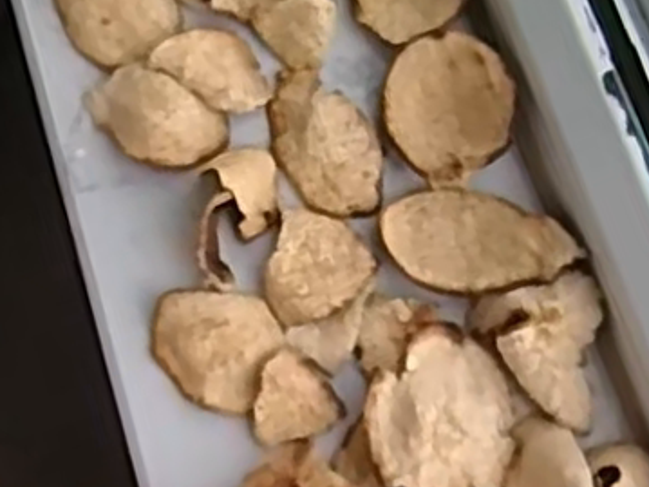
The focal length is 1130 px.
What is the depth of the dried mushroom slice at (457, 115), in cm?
38.1
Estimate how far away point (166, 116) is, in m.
0.371
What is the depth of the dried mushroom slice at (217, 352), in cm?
35.5
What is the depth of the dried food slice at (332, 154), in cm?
38.0
